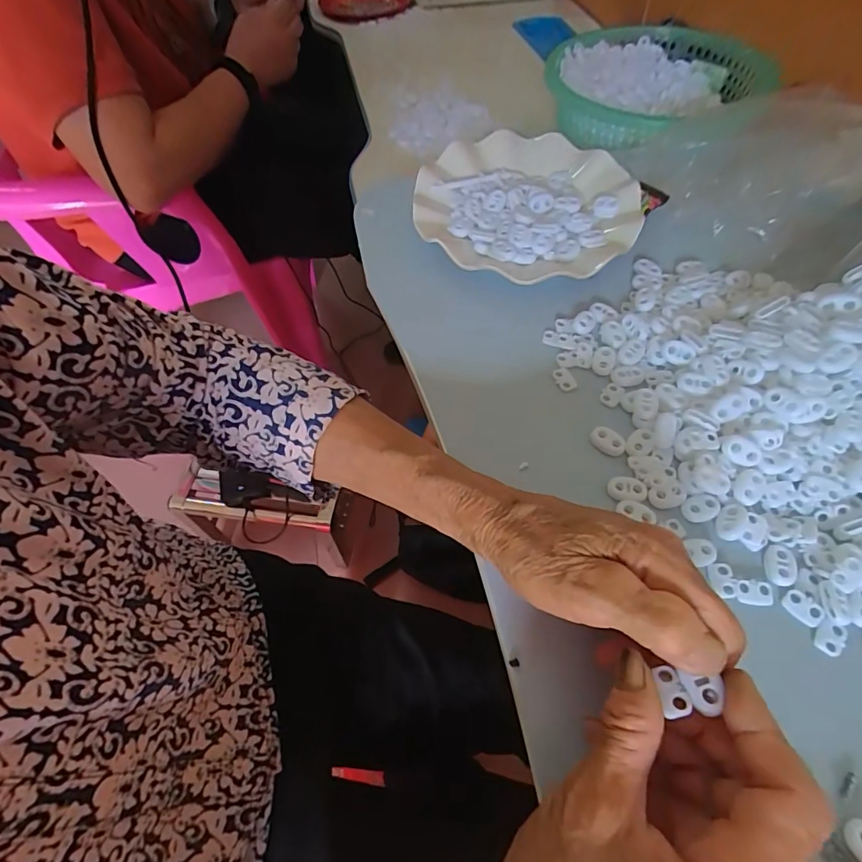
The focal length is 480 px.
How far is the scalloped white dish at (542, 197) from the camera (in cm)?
39.7
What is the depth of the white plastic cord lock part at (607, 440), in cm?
30.3
